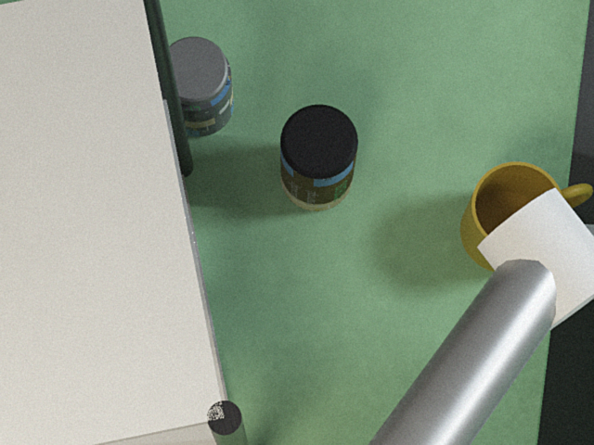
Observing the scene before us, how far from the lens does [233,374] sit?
143.4cm

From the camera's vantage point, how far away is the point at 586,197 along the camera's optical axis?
1419mm

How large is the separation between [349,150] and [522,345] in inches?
15.28

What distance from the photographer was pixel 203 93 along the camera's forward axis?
54.48 inches

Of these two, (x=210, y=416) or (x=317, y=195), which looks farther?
(x=317, y=195)

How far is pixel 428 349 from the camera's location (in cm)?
144.1

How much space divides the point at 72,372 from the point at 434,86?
0.625 metres

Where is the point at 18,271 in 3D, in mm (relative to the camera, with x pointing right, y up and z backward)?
(-171, -30, -989)

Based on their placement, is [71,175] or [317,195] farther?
[317,195]

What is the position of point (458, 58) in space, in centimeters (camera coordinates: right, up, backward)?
(15.1, 15.3, -150.4)

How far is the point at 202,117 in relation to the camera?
142.2 centimetres

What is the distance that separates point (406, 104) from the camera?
1.494 metres

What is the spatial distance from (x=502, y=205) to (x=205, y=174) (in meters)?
0.273

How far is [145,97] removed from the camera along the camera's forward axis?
1015 millimetres

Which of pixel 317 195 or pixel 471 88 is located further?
pixel 471 88

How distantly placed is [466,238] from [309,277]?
0.145 m

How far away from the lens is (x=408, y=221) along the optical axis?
1468 mm

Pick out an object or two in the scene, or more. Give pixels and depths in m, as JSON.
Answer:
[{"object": "jar", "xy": [202, 84], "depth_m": 1.385}]
